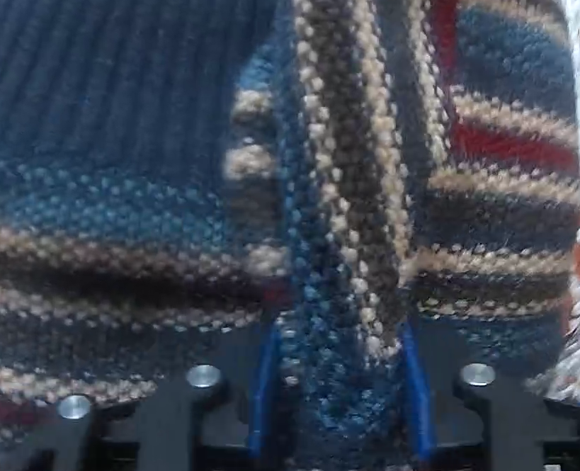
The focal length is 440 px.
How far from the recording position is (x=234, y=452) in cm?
6.9

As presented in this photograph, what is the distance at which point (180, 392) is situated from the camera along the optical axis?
78 millimetres

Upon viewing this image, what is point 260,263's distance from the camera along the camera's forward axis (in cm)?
12.7

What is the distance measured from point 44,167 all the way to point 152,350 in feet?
0.201

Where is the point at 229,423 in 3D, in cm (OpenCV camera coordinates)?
(-1.2, 3.5, 7.4)

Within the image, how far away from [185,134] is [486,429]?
11.2 centimetres

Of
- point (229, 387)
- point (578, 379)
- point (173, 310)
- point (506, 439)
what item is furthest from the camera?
point (578, 379)

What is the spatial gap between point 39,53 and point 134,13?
34mm

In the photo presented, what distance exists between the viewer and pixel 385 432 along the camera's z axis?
0.337 feet

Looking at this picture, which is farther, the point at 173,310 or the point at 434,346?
the point at 173,310

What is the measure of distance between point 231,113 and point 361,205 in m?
0.054

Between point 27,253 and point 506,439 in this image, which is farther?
point 27,253

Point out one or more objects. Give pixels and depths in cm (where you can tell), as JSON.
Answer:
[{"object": "navy ribbed collar", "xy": [56, 32], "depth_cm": 11.3}, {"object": "striped knit sweater", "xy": [6, 209], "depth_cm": 10.3}, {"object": "thick band", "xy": [360, 124]}]

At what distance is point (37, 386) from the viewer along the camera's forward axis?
10.6 centimetres

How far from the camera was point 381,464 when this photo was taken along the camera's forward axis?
10.3 cm

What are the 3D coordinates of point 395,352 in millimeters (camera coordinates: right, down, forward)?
(26, 30, 105)

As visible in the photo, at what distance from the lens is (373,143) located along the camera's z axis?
0.361 ft

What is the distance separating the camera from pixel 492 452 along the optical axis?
59mm
